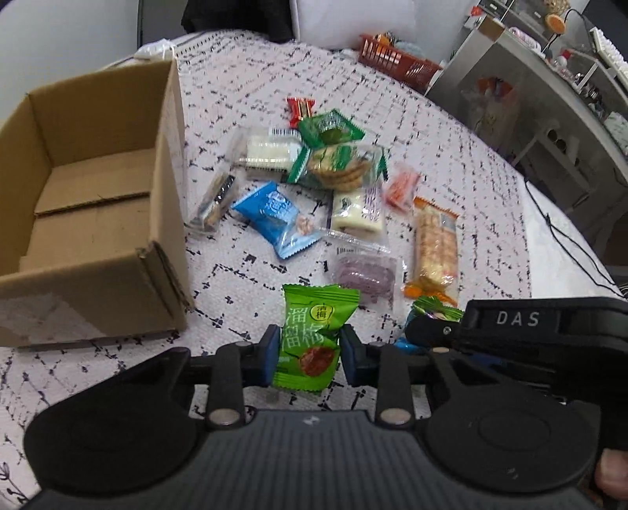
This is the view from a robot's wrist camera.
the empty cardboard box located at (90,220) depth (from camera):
19cm
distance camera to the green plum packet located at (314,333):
14cm
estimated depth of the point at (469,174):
35cm
